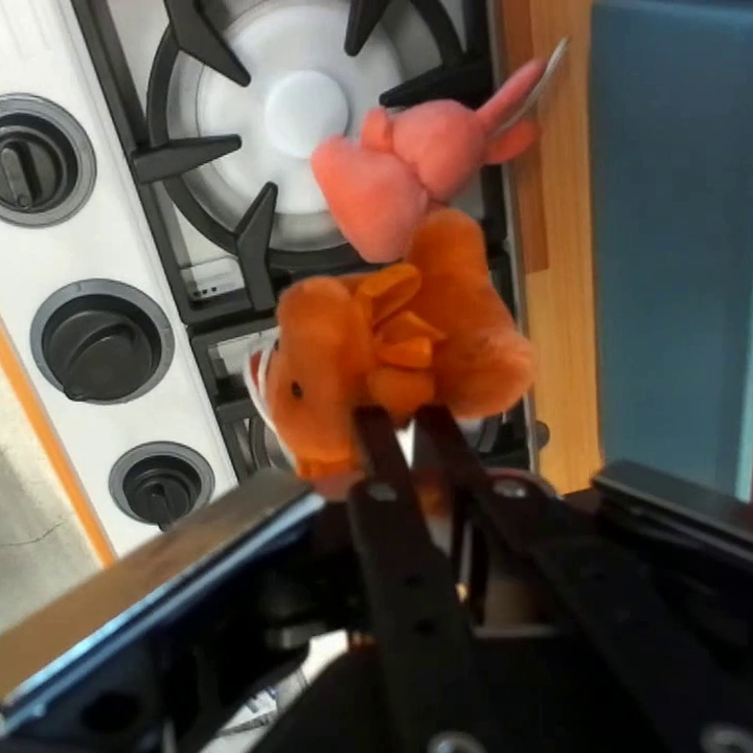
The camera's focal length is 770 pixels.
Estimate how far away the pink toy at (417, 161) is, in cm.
26.8
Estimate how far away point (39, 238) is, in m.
0.290
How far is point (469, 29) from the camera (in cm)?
26.8
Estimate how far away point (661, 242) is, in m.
0.228
